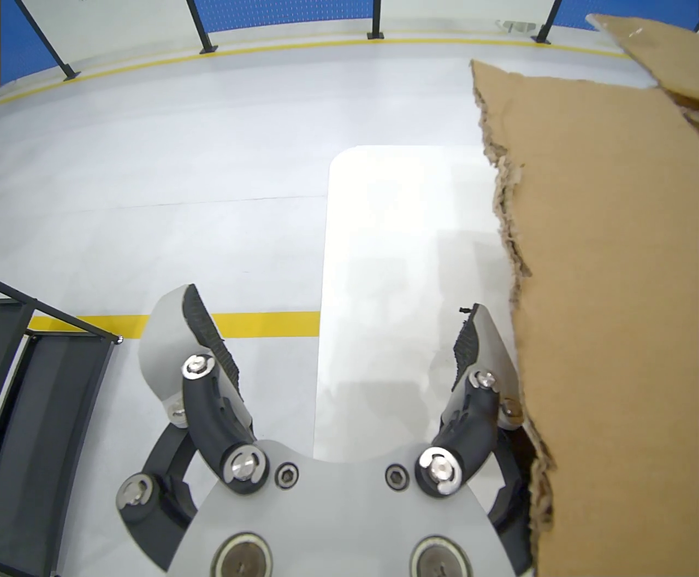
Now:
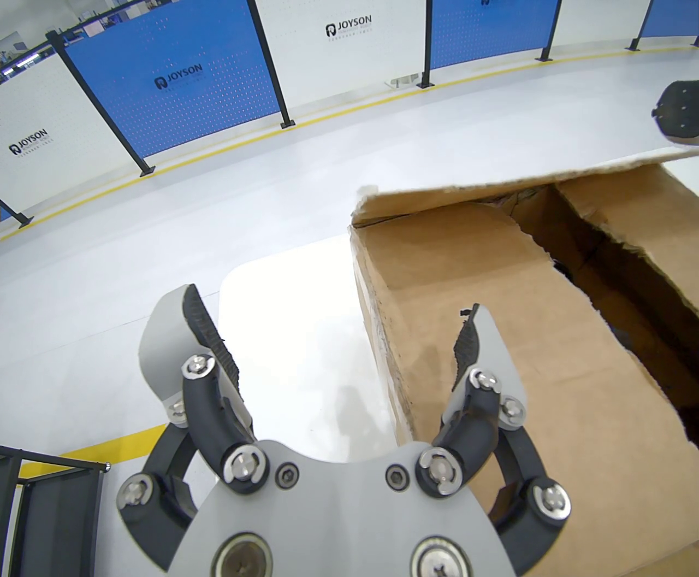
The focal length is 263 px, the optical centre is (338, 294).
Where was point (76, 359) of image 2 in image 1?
[103, 227]
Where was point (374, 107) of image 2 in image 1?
[478, 45]
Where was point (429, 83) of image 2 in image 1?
[546, 39]
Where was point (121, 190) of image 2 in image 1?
[176, 64]
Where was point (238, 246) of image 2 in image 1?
[293, 156]
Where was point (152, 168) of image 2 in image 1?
[214, 47]
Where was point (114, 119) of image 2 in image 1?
out of view
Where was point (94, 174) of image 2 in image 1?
[152, 39]
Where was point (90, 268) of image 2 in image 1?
[132, 138]
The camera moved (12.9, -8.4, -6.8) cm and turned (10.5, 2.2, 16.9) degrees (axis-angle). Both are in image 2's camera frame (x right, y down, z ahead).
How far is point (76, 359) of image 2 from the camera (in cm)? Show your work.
Same point in image 1: (103, 227)
Lens distortion: too large to triangulate
Depth by eye ~ 120.5 cm
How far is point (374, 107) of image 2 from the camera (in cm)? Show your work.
Same point in image 1: (478, 45)
Lens distortion: too large to triangulate
Depth by eye ~ 238.4 cm
